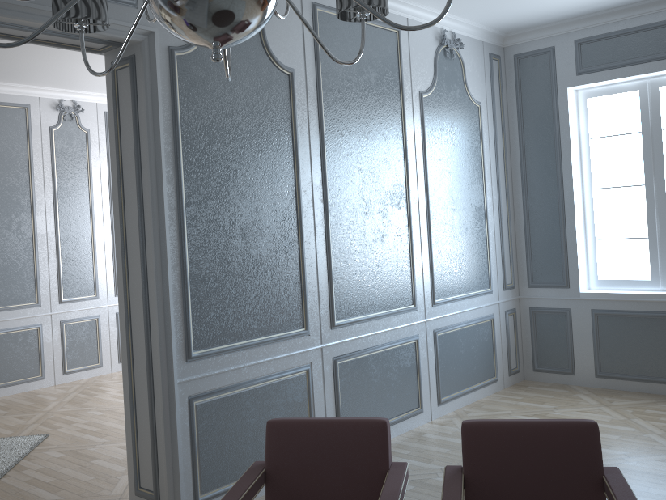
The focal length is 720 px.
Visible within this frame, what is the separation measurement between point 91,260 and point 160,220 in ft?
13.3

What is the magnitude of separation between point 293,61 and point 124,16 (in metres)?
1.05

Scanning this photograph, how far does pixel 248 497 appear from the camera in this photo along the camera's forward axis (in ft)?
7.94

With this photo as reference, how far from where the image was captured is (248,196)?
3.58 metres

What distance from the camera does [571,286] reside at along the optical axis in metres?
5.47

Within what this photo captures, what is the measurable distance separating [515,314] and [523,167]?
1.15 meters

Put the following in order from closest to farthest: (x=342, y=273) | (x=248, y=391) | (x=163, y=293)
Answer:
1. (x=163, y=293)
2. (x=248, y=391)
3. (x=342, y=273)

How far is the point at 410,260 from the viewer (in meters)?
4.64

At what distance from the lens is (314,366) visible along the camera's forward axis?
12.9 ft

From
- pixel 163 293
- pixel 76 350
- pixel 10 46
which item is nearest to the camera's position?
pixel 10 46

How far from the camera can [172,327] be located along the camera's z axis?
127 inches

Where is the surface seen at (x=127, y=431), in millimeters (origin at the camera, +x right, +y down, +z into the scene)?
(-965, 851, 3400)

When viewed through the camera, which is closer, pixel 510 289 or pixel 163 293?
pixel 163 293

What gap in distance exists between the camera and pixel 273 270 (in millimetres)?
3711

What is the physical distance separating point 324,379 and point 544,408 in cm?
177

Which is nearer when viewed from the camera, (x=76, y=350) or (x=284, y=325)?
(x=284, y=325)

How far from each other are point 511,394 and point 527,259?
3.50 feet

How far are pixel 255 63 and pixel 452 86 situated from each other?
1928 millimetres

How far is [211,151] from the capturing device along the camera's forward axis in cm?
341

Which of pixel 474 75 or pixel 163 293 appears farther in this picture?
pixel 474 75

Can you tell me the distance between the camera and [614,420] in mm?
4557

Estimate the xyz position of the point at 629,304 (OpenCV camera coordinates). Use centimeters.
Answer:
(213, 39, 520)

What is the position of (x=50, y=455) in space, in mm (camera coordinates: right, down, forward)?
(-1747, 1272, 4483)
